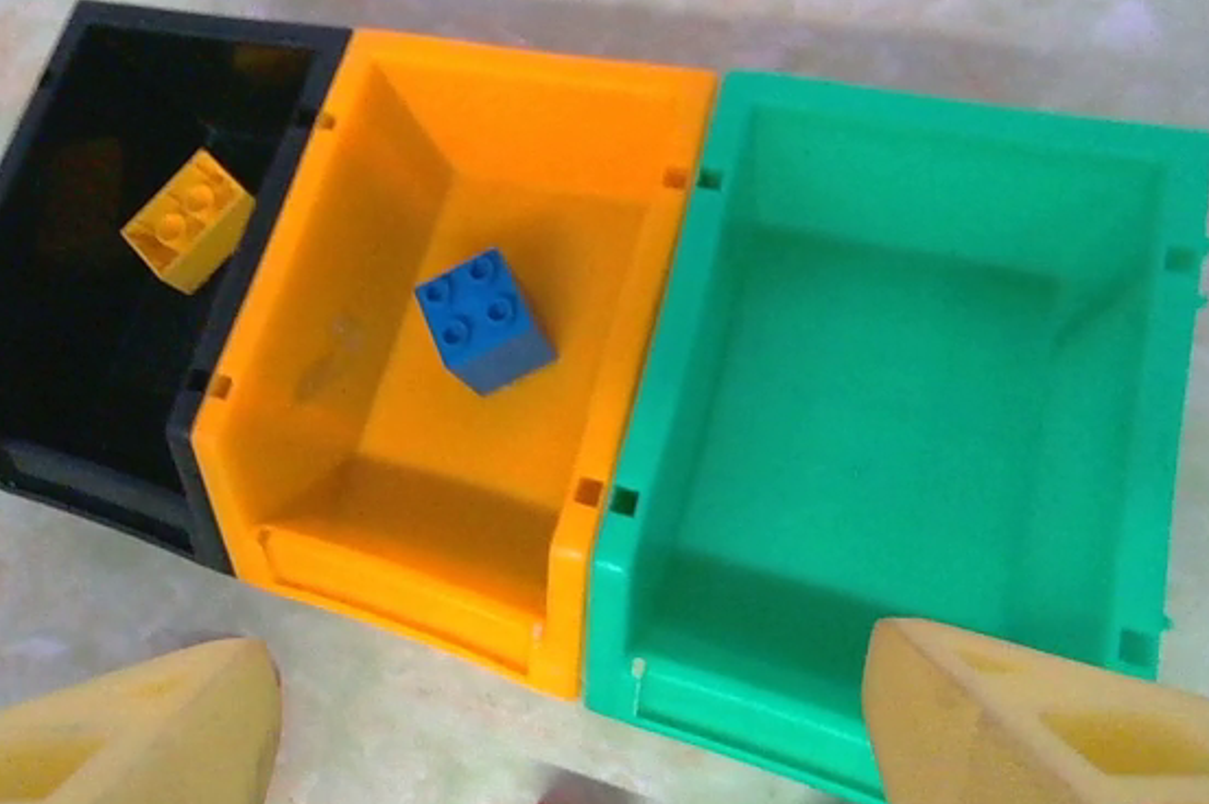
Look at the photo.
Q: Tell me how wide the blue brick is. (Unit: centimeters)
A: 3.2 centimetres
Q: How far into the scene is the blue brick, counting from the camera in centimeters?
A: 27.6 centimetres
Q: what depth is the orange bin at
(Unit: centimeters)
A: 28.9 centimetres
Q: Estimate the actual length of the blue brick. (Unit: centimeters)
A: 4.5 centimetres
